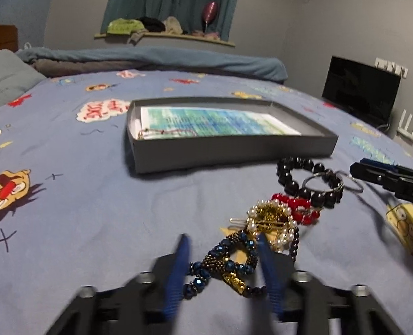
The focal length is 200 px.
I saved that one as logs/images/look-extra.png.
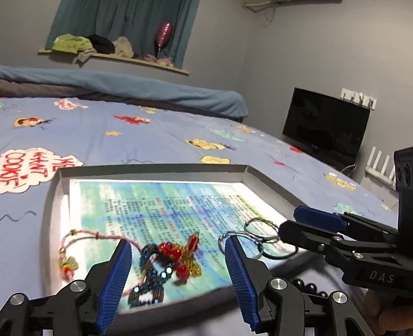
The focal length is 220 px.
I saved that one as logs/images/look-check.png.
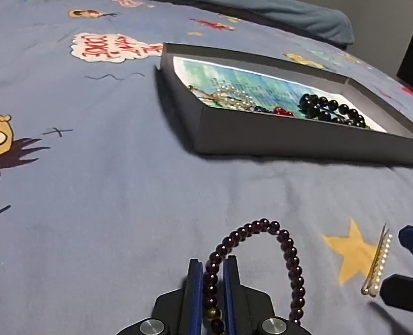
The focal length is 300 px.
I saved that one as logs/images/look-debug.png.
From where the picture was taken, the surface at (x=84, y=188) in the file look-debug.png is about 147 mm away.
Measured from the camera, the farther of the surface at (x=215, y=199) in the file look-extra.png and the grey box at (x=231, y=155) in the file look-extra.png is the grey box at (x=231, y=155) in the file look-extra.png.
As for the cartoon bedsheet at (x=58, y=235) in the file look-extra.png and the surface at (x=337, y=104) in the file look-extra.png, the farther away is the surface at (x=337, y=104) in the file look-extra.png.
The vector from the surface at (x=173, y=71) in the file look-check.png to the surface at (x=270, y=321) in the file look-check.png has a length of 2471 mm.
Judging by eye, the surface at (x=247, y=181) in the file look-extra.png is 198 mm from the camera.
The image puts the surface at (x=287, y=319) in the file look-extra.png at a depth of 55 mm.
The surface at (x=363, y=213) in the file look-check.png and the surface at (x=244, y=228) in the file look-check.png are 387 mm apart.
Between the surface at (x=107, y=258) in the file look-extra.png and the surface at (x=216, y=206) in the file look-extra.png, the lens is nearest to the surface at (x=107, y=258) in the file look-extra.png.
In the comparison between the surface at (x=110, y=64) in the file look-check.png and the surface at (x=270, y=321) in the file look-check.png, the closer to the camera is the surface at (x=270, y=321) in the file look-check.png.
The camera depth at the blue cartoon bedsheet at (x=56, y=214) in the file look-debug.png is 124 mm.
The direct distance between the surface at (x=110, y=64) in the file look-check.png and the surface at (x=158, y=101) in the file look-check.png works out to 1263 mm.
